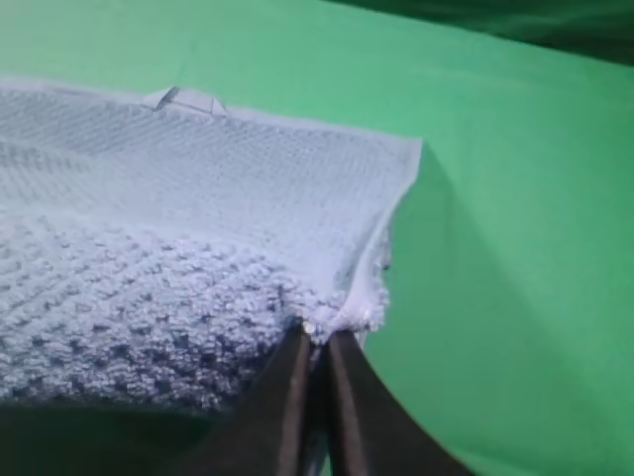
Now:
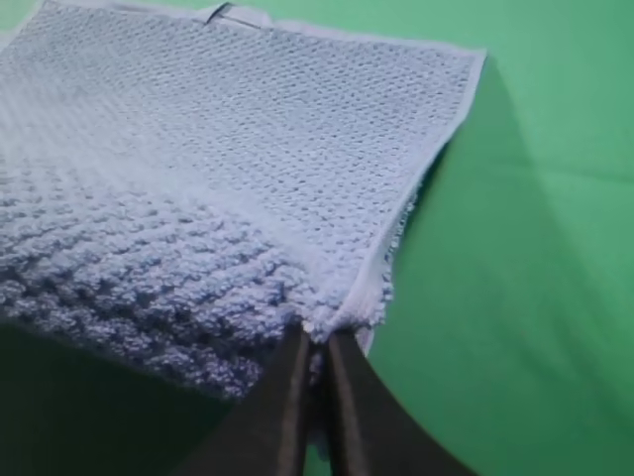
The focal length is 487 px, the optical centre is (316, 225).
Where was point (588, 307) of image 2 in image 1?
out of view
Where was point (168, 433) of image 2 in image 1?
out of view
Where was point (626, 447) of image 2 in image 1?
out of view
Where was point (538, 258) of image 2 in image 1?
out of view
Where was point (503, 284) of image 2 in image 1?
out of view
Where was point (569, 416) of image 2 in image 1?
out of view
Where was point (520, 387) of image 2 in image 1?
out of view
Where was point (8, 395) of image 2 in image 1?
out of view
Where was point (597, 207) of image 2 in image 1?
out of view
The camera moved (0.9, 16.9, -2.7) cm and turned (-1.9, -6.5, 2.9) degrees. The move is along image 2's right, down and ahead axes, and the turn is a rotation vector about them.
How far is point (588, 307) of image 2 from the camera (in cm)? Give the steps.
Match in image 1: out of view, so can't triangulate
Estimated depth ≈ 30.3 cm
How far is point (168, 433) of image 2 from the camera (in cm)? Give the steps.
Match in image 1: out of view, so can't triangulate
Estimated depth ≈ 30.6 cm
